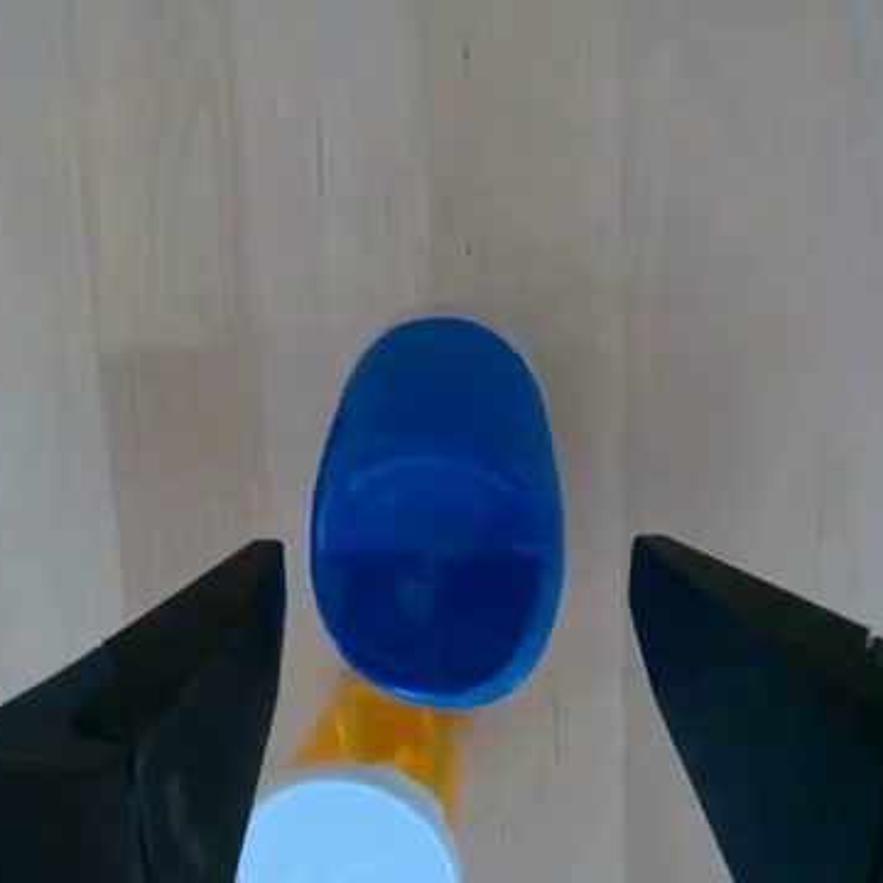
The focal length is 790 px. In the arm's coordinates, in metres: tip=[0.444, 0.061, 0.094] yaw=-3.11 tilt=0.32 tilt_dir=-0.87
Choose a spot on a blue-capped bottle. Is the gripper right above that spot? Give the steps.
Blue-capped bottle: at (437, 508)
Going straight down, the gripper lands at: (463, 573)
Offset right in the image: about -0.003 m
Offset up in the image: about 0.009 m
Image right, in the arm's axes = (cos(yaw), sin(yaw)) = (cos(-3.11), sin(-3.11)) = (-1.000, -0.032)
Image up, in the arm's axes = (-sin(yaw), cos(yaw)) = (0.032, -1.000)
Move = offset right * image right + offset up * image up = -0.003 * (-1.000, -0.032) + 0.009 * (0.032, -1.000) = (0.003, -0.009) m
Target = tip + move = (0.444, 0.061) + (0.003, -0.009) = (0.447, 0.052) m
Length of the move = sqrt(0.003^2 + (-0.009)^2) = 0.009 m
Lined up (within 0.02 m)? 0.009 < 0.02, so yes
